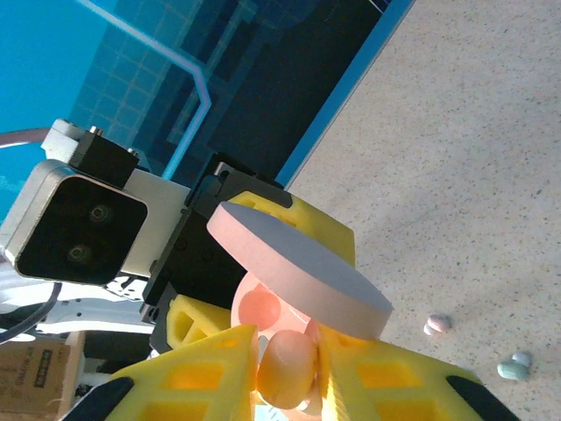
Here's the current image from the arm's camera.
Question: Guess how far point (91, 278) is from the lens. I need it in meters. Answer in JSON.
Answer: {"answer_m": 0.142}

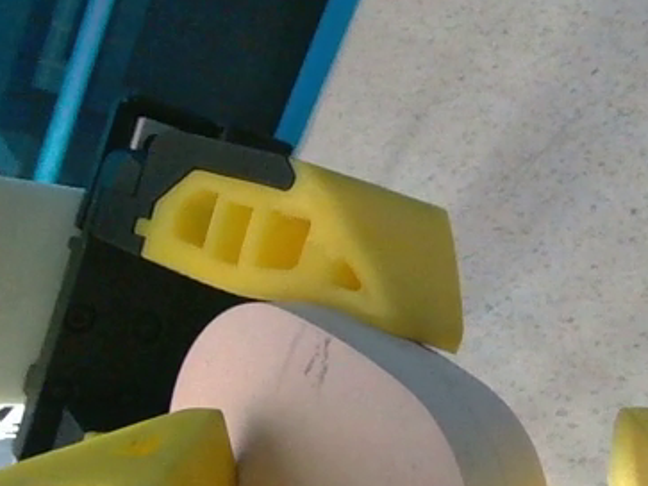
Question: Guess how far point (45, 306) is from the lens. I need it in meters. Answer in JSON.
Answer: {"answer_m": 0.172}

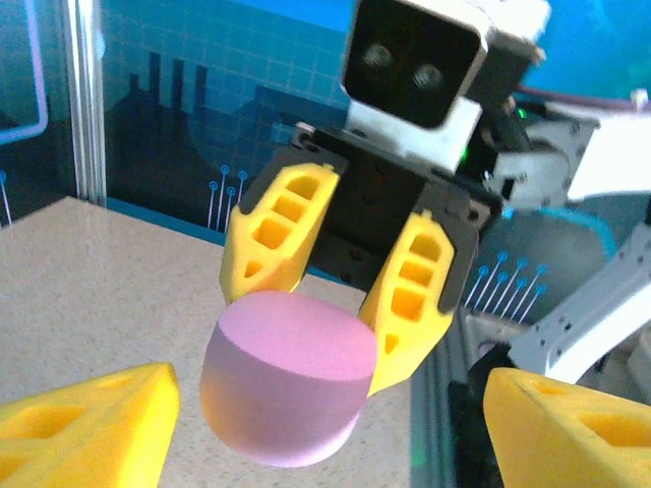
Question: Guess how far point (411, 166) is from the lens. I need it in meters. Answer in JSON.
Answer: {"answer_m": 0.162}

